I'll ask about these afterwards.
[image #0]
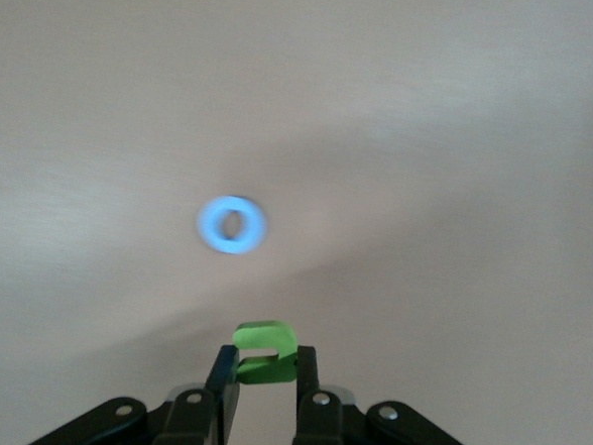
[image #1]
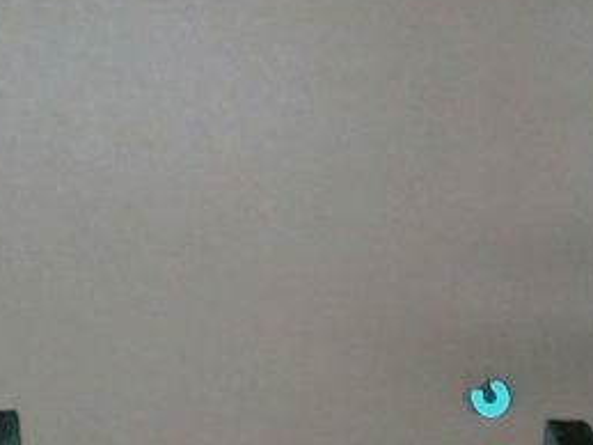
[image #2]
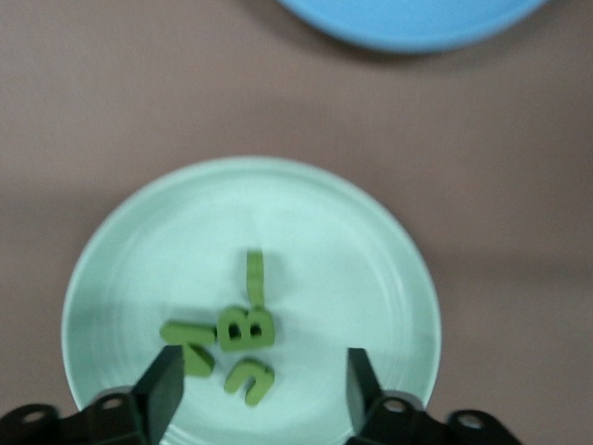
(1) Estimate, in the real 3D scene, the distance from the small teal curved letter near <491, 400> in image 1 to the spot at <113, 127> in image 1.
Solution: roughly 317 mm
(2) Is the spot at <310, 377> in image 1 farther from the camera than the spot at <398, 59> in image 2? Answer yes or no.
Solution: yes
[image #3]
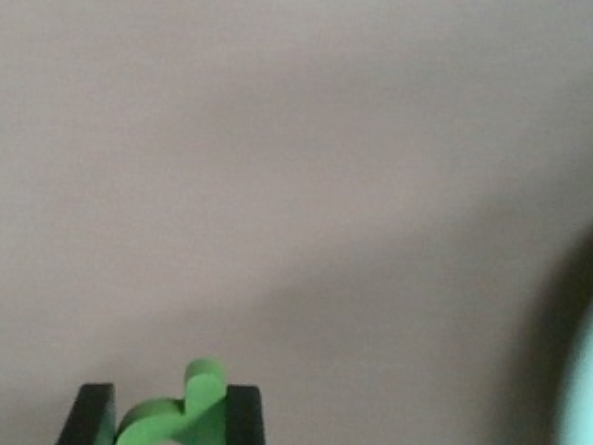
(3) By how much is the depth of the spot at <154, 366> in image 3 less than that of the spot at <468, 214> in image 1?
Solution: 383 mm
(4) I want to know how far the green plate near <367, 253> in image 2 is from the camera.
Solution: roughly 205 mm
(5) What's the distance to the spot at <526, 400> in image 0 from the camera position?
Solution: roughly 265 mm
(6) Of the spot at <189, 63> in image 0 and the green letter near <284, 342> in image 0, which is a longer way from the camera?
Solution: the spot at <189, 63> in image 0
